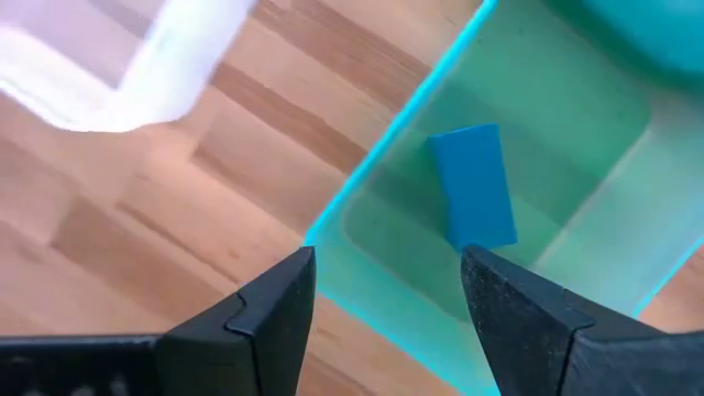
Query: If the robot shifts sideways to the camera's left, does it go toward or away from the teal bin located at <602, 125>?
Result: Away from.
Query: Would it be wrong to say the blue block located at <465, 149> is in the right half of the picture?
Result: No.
